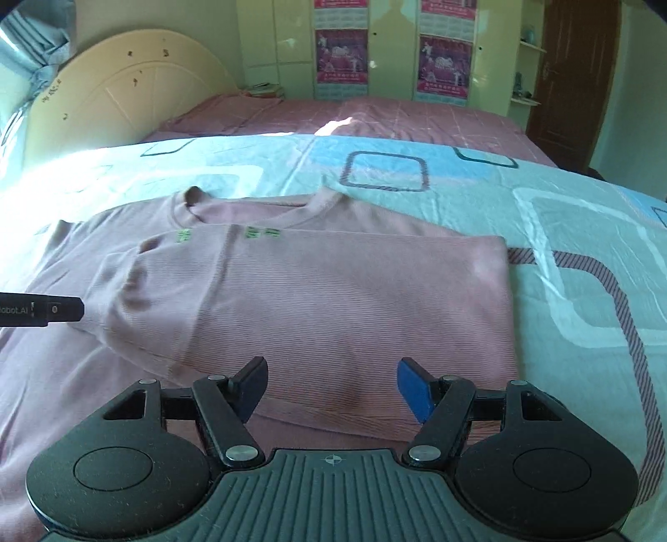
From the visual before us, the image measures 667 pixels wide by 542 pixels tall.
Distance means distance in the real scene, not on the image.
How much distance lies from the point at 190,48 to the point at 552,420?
2.181m

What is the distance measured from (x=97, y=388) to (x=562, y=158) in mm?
3544

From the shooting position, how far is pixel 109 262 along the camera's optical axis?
269mm

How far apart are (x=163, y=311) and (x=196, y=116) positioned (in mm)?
1735

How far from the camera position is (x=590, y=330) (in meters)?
0.200

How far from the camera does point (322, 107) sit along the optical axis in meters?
1.577

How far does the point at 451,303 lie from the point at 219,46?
7.988 feet

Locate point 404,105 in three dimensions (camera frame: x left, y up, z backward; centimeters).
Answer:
(-39.1, 100.7, -147.5)

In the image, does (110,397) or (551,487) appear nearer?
(551,487)

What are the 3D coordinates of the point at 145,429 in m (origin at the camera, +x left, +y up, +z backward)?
(0.044, -0.033, -0.058)

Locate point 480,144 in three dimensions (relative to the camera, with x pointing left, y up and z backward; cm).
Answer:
(-58.0, 57.1, -103.9)

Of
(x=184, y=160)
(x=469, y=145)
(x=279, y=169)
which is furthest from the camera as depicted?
(x=469, y=145)

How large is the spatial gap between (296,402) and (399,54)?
2435 mm

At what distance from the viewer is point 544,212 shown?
313 millimetres

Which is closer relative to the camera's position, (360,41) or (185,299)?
(185,299)

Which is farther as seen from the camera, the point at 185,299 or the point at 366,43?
the point at 366,43

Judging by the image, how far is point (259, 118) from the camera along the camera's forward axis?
59.64 inches

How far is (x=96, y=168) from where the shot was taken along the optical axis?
49.3cm

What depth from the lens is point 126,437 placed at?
5.3cm

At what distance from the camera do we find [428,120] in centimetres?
128.2

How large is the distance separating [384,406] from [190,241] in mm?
221

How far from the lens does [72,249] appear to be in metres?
0.296

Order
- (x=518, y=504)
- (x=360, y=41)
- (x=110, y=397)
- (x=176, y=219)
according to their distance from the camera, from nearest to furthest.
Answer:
(x=518, y=504) → (x=110, y=397) → (x=176, y=219) → (x=360, y=41)
